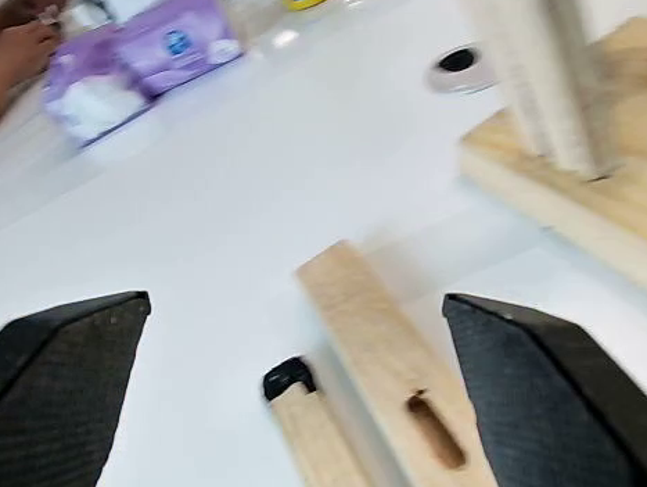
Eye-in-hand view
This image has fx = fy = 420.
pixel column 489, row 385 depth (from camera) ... 7.9 cm.
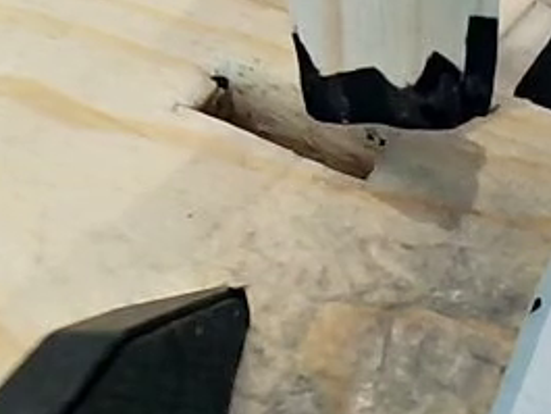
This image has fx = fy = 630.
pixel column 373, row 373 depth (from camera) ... 9.3 cm.
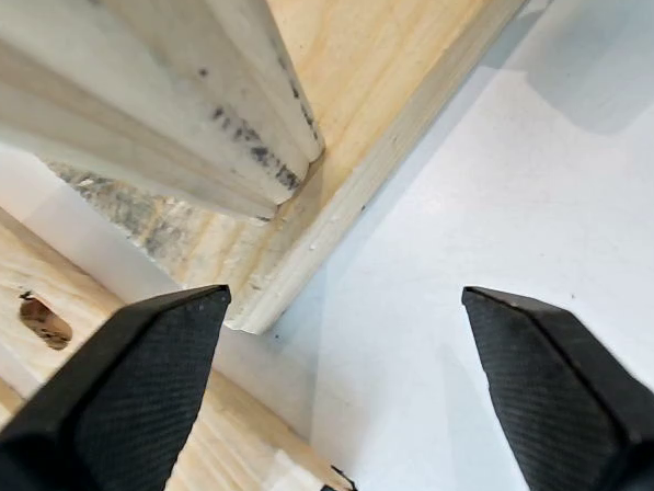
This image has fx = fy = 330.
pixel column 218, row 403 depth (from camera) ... 11.5 cm.
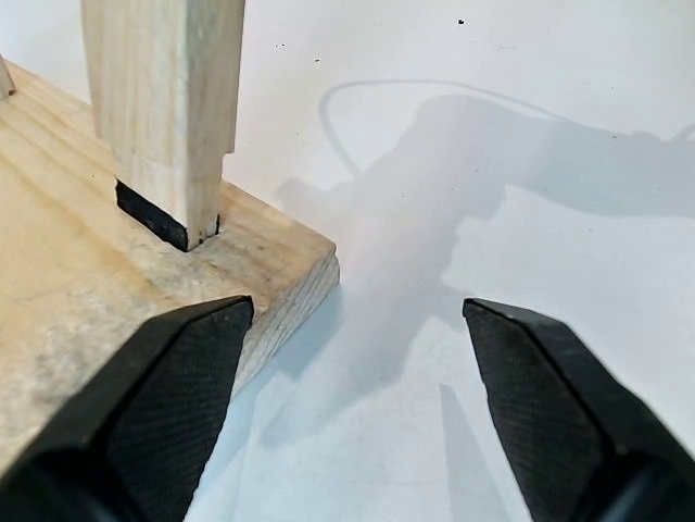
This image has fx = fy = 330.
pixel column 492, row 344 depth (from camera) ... 8.3 cm.
